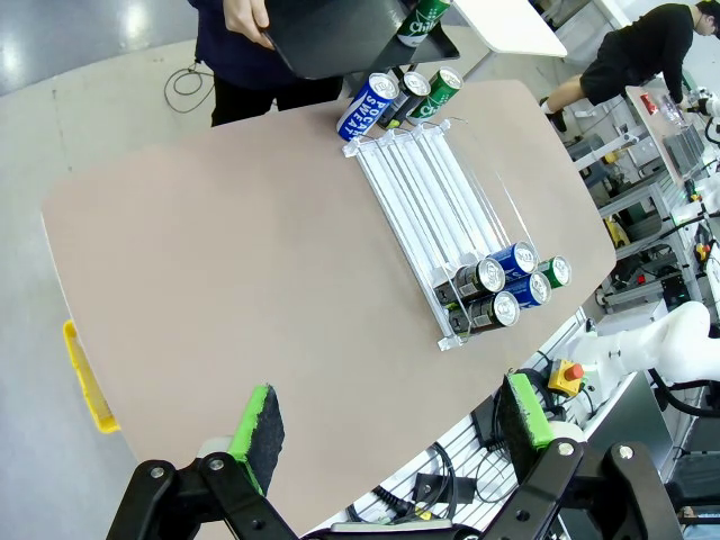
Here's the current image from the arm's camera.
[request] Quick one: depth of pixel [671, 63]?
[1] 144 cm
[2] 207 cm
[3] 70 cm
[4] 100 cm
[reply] 1
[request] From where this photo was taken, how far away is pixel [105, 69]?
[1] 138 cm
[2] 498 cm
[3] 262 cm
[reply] 1
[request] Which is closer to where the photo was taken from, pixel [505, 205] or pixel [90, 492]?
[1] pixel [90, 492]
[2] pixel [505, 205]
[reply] 2
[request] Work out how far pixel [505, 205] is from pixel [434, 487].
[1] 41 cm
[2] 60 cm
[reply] 2
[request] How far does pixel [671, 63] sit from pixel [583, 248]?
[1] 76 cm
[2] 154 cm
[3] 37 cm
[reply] 2
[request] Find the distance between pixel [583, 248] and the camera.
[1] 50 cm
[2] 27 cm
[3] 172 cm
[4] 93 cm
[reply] 4
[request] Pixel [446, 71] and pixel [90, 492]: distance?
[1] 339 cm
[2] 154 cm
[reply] 2
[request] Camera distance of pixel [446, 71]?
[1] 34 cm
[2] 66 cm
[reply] 2
